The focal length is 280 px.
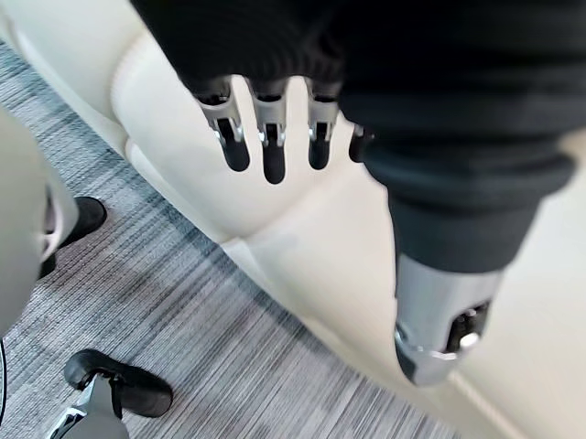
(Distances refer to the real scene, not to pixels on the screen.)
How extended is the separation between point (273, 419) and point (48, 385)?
433 mm

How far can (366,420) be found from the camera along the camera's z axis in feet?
2.358

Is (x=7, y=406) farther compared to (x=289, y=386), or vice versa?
(x=289, y=386)

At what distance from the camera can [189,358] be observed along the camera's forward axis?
0.577 meters

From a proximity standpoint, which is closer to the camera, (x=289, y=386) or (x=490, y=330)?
(x=490, y=330)

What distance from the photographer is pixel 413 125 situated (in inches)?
2.39

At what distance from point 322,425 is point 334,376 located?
111 mm

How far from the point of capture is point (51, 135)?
0.535 metres

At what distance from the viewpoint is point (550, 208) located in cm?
30.2

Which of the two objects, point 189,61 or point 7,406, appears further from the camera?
point 7,406

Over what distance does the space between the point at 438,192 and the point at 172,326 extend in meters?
0.628

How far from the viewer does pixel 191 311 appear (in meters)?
0.591

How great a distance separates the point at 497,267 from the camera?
0.067 m

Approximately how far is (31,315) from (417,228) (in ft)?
2.236

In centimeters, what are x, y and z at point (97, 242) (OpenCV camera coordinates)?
(-39.8, 3.2, 54.5)

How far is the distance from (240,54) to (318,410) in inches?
30.25

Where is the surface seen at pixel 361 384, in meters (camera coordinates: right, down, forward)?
(0.154, 0.410, 0.725)

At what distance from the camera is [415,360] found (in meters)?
0.080

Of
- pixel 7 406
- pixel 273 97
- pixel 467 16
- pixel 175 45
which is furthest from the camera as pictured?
pixel 7 406

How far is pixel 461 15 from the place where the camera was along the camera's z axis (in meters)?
0.047

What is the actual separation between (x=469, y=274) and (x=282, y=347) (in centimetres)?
65.1

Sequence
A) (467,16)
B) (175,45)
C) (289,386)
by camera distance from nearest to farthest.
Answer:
(467,16) < (175,45) < (289,386)

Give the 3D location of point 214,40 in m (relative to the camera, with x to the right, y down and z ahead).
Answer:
(-0.021, -0.045, 0.067)
